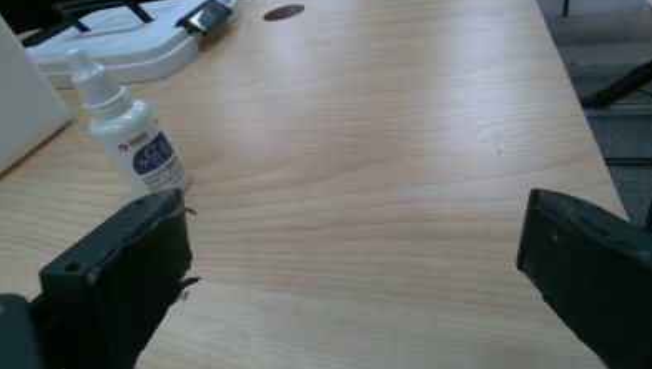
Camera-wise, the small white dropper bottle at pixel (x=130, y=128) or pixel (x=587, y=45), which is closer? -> small white dropper bottle at pixel (x=130, y=128)
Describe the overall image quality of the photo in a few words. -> Slightly soft and grainy
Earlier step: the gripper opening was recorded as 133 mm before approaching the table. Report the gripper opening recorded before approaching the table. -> 133 mm
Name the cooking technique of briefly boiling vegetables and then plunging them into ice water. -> Blanching
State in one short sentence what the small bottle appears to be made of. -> The small bottle appears to be made of plastic.
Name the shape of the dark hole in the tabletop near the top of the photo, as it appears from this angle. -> Oval
